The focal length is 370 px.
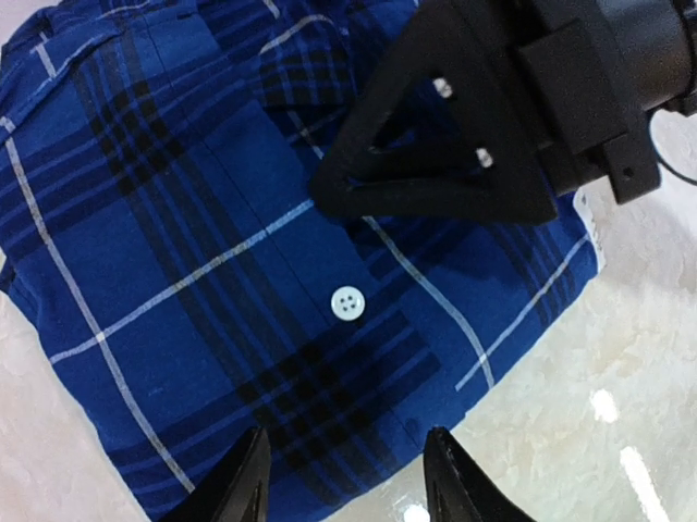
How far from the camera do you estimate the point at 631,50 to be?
66 millimetres

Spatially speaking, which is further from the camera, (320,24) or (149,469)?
(320,24)

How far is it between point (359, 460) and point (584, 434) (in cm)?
14.6

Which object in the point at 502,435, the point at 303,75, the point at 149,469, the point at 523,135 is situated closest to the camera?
the point at 523,135

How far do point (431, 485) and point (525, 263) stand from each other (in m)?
0.108

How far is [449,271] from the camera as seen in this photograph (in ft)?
0.474

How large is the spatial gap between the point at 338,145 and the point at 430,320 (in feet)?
0.241

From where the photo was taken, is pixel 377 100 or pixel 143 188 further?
pixel 143 188

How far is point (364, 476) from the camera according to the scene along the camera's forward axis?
12.7 centimetres

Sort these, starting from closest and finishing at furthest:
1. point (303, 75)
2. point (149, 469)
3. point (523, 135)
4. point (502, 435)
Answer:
point (523, 135)
point (149, 469)
point (303, 75)
point (502, 435)

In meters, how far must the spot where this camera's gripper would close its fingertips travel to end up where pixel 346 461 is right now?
0.041

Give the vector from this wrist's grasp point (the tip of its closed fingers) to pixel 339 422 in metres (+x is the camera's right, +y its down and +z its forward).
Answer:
(-0.003, 0.008, 0.033)

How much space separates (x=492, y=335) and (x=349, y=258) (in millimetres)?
68

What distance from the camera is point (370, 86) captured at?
9.5cm

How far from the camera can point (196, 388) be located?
0.123 meters

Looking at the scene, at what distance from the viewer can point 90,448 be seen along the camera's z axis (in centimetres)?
14.3

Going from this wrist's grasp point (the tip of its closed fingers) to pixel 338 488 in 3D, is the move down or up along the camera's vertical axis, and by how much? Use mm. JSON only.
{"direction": "down", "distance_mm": 38}

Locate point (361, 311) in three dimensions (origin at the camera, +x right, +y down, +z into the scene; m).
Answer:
(0.005, 0.021, 0.135)

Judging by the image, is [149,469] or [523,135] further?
[149,469]

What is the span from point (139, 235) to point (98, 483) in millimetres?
137

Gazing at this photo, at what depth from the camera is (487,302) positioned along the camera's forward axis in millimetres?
145

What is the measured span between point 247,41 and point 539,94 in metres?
0.132

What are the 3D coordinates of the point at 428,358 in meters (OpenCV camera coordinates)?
(0.031, 0.039, 0.134)

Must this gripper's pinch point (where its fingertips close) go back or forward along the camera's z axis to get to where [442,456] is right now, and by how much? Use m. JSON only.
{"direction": "back", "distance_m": 0.017}

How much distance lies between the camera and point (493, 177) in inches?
3.69

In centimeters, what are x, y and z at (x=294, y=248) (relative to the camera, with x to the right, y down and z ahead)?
(-1.9, -0.2, 13.6)

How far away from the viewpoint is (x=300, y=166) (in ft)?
0.453
